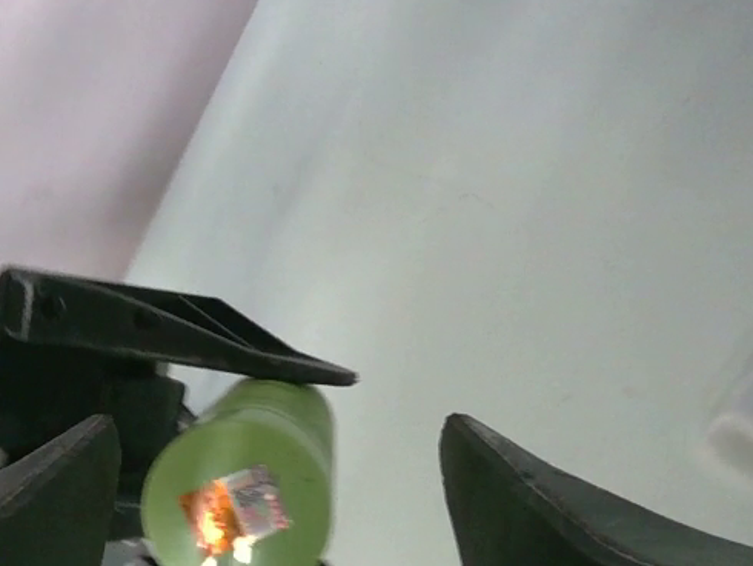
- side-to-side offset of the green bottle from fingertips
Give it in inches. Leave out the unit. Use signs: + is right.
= -0.4
